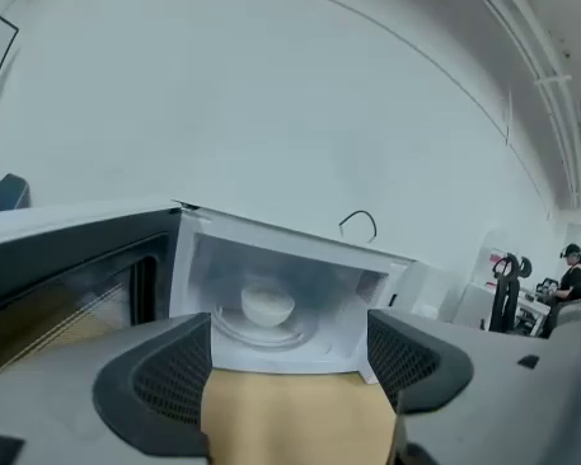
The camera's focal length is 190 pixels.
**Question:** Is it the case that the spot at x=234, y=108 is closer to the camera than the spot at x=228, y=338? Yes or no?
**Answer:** no

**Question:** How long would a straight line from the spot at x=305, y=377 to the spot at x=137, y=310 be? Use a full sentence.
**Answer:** From the spot at x=305, y=377 to the spot at x=137, y=310 it is 278 mm.

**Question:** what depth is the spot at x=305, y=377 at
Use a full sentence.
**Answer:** From the viewpoint of this photo, the spot at x=305, y=377 is 284 mm away.

